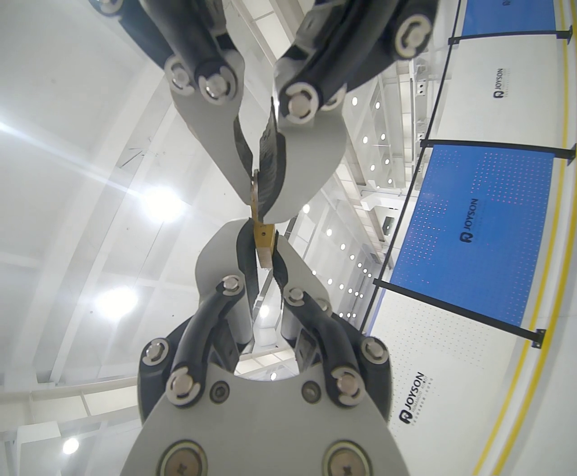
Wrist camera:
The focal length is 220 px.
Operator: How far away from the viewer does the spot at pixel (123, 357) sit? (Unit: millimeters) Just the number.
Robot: 3174
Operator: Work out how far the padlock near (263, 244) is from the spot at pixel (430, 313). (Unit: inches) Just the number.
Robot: 67.8
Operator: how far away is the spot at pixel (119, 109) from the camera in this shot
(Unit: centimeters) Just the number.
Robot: 238.1
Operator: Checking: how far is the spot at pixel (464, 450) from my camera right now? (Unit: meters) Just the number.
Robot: 1.024
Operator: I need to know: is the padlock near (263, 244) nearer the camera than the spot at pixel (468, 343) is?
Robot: Yes
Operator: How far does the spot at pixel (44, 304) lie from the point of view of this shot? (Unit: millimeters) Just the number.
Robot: 2141
